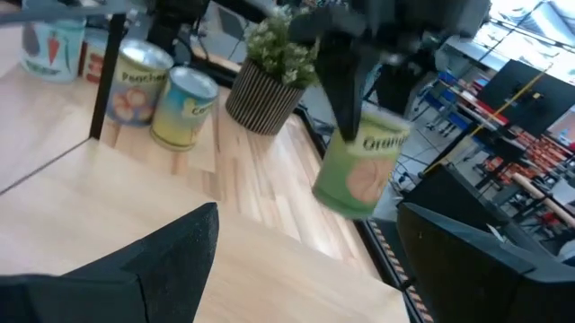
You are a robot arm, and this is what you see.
1. How far does the carried green can @ (360, 175) lie from the point of view of this shot? Measure in metres.
Approx. 0.263 meters
2. So how far is the carried green can @ (360, 175) from the point at (80, 245)? Measure in metres.
Approx. 0.232 meters
3. In this picture, how far from the camera is the point at (37, 83)? Measure in metres.
Approx. 0.376 meters
4. So how far away from us is the point at (19, 161) in this picture? Measure in metres.
Approx. 0.285 meters
5. Give me the range from the camera to the point at (444, 303). Measure in metres.
Approx. 0.081 meters
